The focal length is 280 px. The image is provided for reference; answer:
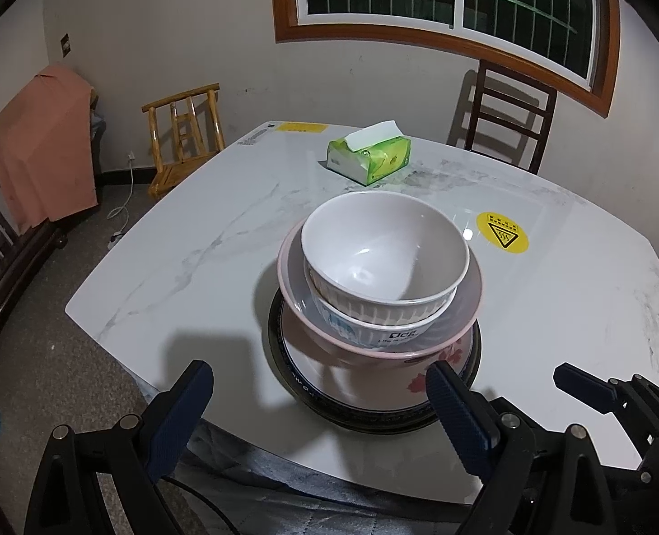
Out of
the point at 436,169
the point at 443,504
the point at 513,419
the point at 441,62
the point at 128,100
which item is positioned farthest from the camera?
the point at 128,100

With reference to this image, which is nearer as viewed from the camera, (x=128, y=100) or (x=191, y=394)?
(x=191, y=394)

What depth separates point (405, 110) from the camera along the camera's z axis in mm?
1033

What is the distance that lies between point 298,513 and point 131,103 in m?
2.12

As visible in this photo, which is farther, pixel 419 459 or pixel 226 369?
pixel 226 369

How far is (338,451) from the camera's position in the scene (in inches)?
7.43

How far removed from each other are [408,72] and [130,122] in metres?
1.75

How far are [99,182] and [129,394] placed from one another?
2178mm

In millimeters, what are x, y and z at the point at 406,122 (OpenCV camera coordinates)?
(341, -640, 1071)

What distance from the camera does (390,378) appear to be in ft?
0.72

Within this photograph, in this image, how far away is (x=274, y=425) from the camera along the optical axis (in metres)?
0.20

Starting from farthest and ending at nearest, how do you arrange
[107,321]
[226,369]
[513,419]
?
[107,321], [226,369], [513,419]

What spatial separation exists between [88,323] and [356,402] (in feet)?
1.18

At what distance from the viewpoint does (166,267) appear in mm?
333

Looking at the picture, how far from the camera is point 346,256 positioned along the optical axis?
0.736ft

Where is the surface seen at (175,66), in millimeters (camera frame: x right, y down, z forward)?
(-817, -1123, 1050)

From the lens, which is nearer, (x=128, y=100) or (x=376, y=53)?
(x=376, y=53)

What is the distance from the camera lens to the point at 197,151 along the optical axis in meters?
1.33

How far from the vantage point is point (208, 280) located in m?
0.32

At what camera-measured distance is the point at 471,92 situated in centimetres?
87.8

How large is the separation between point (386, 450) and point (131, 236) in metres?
0.48

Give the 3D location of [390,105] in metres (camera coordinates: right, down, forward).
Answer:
(0.269, -0.704, 1.036)

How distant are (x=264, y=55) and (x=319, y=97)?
340 mm
